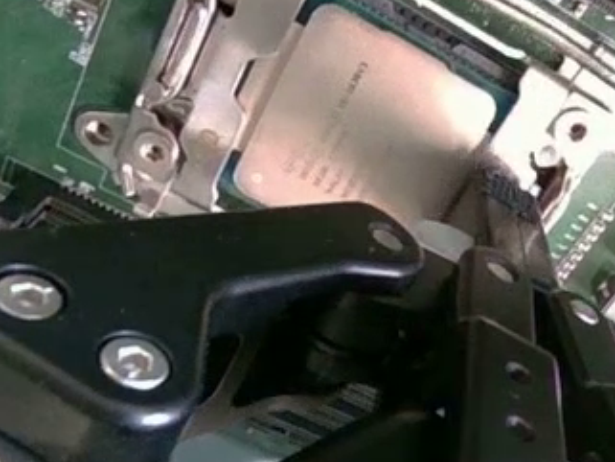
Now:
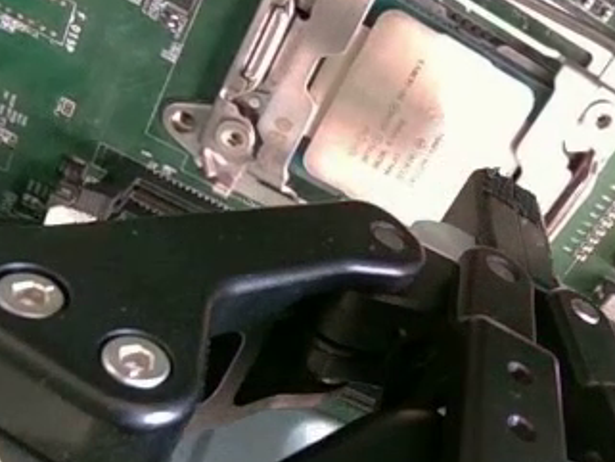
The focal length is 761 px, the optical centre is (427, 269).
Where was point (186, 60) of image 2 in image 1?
[98, 62]
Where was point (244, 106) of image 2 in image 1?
[165, 115]
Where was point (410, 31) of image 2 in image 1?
[351, 29]
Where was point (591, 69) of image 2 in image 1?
[562, 73]
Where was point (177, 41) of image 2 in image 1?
[86, 41]
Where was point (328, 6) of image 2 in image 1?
[255, 0]
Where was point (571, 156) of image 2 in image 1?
[541, 171]
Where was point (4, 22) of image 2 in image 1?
out of view
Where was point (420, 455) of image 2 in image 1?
on the gripper
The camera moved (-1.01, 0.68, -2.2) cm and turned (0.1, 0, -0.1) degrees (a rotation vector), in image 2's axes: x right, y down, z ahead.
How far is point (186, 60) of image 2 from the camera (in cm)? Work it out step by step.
In image 1: (98, 62)
Lens distortion: small
Corrected for the turn = (98, 62) rotated by (-0.1, 0, 0.1) degrees = (99, 63)
Shift in x = 99 - 186 = -87 px
Pixels from centre = 99 - 427 = -328 px
Depth = (focal length · move right - pixels from centre · move ahead) / shift = (761 · (-1.01) - (-328) · (-2.2)) / (-87) = (-768.61 - 721.6) / (-87) = -1490.21 / (-87) = 17.1 cm
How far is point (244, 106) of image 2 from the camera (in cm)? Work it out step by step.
In image 1: (165, 115)
Lens distortion: small
Corrected for the turn = (165, 115) rotated by (-0.1, 0, 0.1) degrees = (165, 116)
Shift in x = 165 - 244 = -79 px
Pixels from centre = 165 - 427 = -262 px
Depth = (focal length · move right - pixels from centre · move ahead) / shift = (761 · (-1.01) - (-262) · (-2.2)) / (-79) = (-768.61 - 576.4) / (-79) = -1345.01 / (-79) = 17.0 cm
